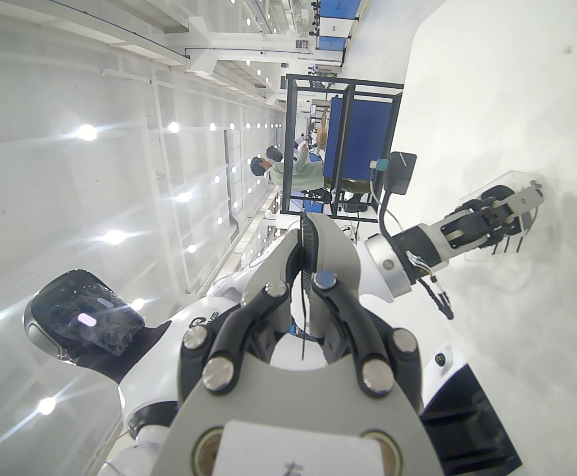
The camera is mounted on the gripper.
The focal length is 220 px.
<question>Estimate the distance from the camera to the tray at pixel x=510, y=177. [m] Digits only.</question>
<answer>0.26</answer>
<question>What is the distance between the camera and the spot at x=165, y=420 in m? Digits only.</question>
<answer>0.35</answer>
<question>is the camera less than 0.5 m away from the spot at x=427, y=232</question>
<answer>Yes</answer>
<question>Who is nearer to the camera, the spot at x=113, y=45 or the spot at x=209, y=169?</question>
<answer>spot at x=113, y=45</answer>
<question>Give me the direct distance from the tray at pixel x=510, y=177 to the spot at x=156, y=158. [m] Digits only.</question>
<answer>4.75</answer>
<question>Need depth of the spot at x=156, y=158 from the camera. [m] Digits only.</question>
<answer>3.87</answer>
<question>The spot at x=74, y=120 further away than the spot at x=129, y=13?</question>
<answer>No</answer>
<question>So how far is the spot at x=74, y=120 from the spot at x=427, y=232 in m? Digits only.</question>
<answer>4.07</answer>
